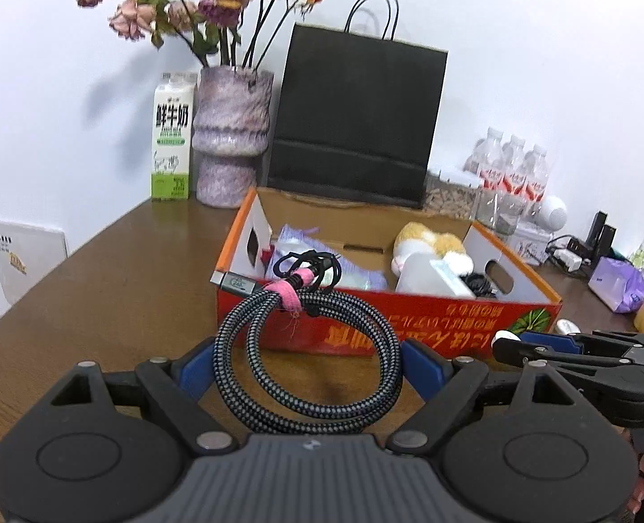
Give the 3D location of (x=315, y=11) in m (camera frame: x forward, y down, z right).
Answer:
(0.498, -0.470, -0.008)

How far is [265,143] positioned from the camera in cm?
53.5

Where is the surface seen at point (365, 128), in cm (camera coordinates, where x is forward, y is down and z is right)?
(50.3, -21.3, 7.0)

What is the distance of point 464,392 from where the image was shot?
0.08m

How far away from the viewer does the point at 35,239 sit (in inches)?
27.65

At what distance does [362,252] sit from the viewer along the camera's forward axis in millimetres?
473

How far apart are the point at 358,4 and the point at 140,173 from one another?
575 millimetres

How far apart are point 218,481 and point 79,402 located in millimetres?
61

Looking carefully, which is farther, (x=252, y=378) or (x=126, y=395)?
(x=252, y=378)

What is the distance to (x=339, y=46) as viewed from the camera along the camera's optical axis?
0.45 m

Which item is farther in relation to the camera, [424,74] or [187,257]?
[424,74]

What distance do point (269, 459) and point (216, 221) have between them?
489mm

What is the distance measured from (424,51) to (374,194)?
259 mm

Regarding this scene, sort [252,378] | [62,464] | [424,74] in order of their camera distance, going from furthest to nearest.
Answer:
1. [424,74]
2. [252,378]
3. [62,464]

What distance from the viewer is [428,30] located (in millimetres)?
508

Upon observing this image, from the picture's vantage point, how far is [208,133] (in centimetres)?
49.1

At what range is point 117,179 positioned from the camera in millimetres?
646
